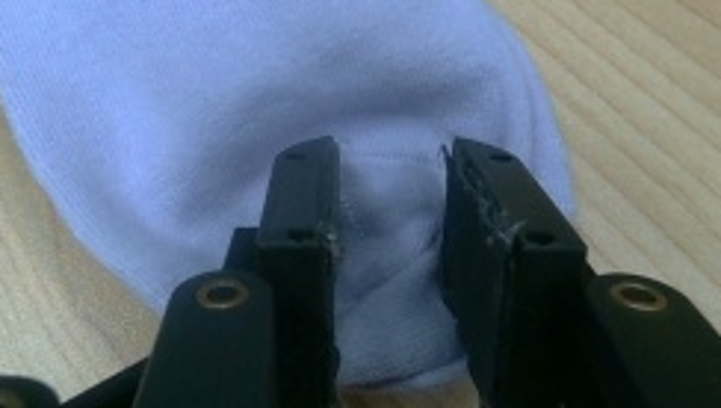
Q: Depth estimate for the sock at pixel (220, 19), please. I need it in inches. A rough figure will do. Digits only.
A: 4
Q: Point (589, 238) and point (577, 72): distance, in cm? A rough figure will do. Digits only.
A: 3
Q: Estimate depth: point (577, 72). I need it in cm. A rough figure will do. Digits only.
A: 13
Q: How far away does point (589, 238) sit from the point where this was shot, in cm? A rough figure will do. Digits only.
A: 12
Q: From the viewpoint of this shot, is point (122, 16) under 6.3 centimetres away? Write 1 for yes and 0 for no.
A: 0
